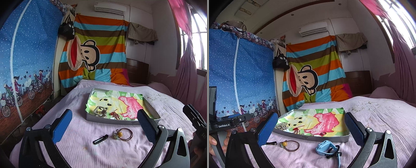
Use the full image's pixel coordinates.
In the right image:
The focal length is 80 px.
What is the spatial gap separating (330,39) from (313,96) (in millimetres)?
1428

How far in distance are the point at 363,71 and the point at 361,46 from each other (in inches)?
23.84

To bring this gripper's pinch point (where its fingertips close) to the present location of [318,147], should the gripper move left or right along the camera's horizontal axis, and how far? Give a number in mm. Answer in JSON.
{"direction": "right", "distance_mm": 21}

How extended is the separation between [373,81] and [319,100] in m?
1.29

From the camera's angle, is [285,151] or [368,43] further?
[368,43]

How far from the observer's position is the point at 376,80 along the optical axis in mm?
1216

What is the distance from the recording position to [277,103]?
1368 millimetres

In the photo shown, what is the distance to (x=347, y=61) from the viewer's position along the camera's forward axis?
158.3 cm

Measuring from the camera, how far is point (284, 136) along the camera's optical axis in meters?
0.28

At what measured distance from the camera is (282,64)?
1.31 metres

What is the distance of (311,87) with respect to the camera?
1.56m

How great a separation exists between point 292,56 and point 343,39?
126.1cm

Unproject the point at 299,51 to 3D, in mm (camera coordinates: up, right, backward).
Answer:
(913, -274, -1707)

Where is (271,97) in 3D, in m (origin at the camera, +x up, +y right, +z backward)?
(-0.120, -0.615, -1.136)

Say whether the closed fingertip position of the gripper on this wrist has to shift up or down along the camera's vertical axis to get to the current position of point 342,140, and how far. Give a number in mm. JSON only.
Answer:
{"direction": "down", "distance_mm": 140}

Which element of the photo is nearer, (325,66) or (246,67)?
(246,67)

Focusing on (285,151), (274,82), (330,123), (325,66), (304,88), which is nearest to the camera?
(285,151)

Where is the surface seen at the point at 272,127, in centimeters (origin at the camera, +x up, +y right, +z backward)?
(-4.8, -5.0, -8.6)

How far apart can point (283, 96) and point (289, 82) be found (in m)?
0.31

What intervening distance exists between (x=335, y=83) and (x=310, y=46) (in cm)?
103.5

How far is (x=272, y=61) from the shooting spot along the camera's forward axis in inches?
48.88

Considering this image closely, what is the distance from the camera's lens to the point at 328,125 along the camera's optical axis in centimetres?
35.4

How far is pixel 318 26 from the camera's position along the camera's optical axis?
1.56 m

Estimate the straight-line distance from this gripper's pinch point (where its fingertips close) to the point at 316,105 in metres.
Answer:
0.50

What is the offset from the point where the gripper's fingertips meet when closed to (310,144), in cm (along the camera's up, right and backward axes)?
(-15.8, -0.5, -10.8)

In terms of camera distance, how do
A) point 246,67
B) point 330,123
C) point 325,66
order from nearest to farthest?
point 330,123
point 246,67
point 325,66

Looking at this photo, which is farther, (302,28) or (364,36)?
(302,28)
